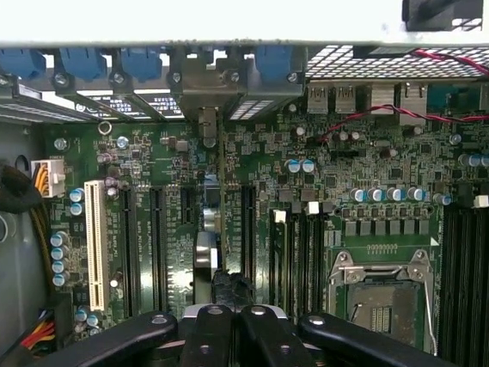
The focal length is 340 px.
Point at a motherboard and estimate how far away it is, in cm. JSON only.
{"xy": [327, 223], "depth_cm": 23.5}
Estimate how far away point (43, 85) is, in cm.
12.1
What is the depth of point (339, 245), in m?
0.24
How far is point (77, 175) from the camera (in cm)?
22.8
